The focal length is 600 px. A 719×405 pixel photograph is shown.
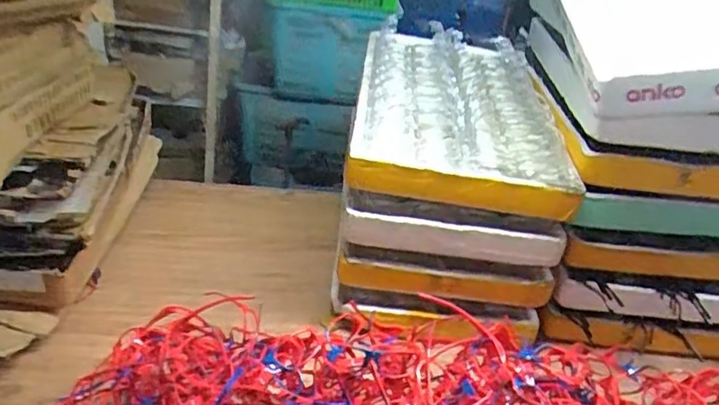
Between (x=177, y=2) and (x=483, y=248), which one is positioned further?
(x=177, y=2)

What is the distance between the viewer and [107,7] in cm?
102.4

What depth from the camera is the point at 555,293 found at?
1.035m

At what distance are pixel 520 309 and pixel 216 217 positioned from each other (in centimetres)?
65.6

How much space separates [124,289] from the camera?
1.077 metres

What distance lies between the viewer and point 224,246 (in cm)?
122.7

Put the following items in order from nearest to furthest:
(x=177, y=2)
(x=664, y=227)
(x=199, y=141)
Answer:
(x=664, y=227) → (x=177, y=2) → (x=199, y=141)

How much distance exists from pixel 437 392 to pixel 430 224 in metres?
0.269

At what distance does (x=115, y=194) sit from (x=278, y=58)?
1262 mm

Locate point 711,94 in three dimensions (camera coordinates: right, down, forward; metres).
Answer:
(0.413, -0.127, 0.704)

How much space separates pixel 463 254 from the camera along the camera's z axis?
37.82 inches

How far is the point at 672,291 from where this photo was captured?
102.8 centimetres

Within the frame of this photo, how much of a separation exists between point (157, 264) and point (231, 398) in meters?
0.521

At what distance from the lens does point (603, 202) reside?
948 mm

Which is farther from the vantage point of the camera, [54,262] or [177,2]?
[177,2]

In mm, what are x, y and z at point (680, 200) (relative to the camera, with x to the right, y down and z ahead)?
(522, -3, 976)

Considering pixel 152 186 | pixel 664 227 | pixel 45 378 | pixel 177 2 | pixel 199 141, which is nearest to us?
pixel 45 378

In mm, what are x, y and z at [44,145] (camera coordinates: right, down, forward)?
(-479, -87, 912)

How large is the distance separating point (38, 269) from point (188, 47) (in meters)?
1.199

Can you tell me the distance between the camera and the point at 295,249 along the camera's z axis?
1.210m

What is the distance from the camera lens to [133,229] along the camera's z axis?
1.211 m

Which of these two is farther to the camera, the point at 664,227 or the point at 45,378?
the point at 664,227

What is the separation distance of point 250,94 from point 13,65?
1450 mm
